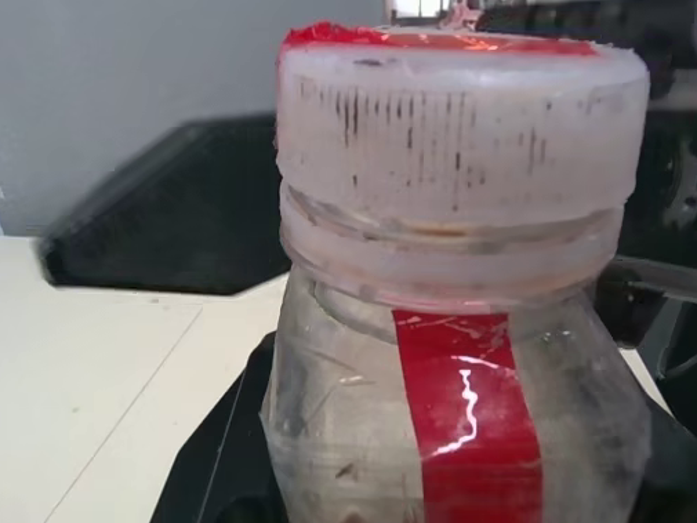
Input: Which of these two is further from the camera: point x=156, y=258, point x=100, y=489?
Output: Point x=100, y=489 is the more distant one.
Input: Give me the depth of point x=409, y=182. No need to be exact.
Output: It's roughly 55 millimetres from the lens.
Input: Which one's nearer, point x=278, y=440 or point x=601, y=4?
Output: Should be point x=278, y=440.
Input: what is distance of point x=198, y=487 to the camera
No need to be exact.
Output: About 60 millimetres from the camera.
Input: i need the depth for point x=203, y=191
No need to be exact.
Output: 72 millimetres or so.
